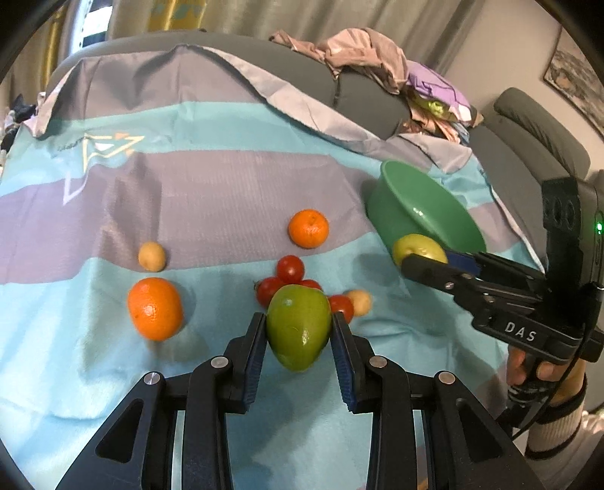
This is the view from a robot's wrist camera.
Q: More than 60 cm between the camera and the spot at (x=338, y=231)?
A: No.
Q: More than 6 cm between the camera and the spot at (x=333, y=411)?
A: Yes.
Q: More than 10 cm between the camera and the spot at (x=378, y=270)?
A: Yes.
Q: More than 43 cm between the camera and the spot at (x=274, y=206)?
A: No.
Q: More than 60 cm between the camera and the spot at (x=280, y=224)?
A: No.
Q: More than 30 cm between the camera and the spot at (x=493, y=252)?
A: Yes.
